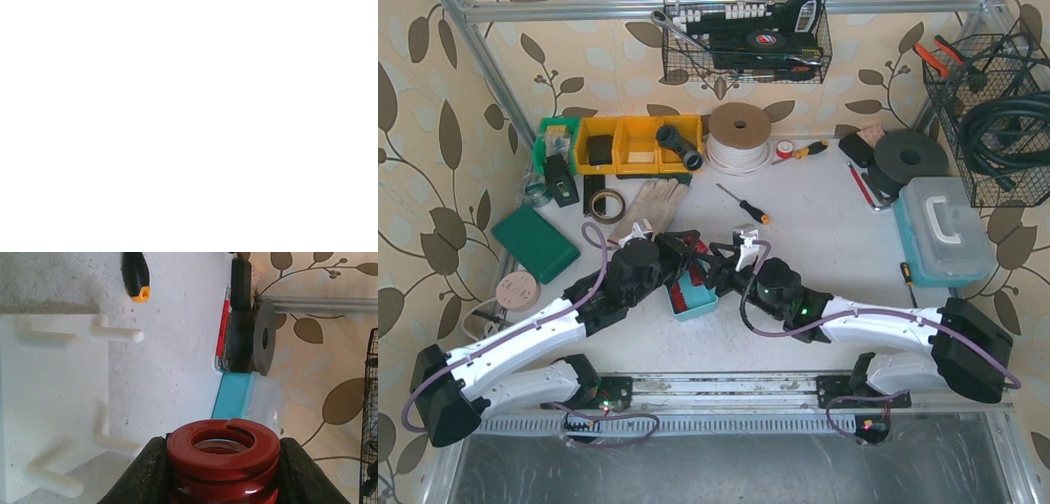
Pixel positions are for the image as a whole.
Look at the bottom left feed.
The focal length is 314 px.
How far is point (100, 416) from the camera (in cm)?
35.4
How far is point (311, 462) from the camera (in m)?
0.075
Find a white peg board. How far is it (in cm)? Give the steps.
Position in the image: (52, 399)
Opposite edges: (63, 312), (73, 497)
Apparent span = sqrt((73 - 63)^2 + (497 - 312)^2) = 185 px
Actual span ≈ 16.6 cm
Distance = focal length * actual span / apparent span = 314 * 16.6 / 185 = 28.2 cm
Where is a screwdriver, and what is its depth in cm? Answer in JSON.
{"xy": [133, 266], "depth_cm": 38.0}
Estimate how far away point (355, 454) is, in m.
0.701
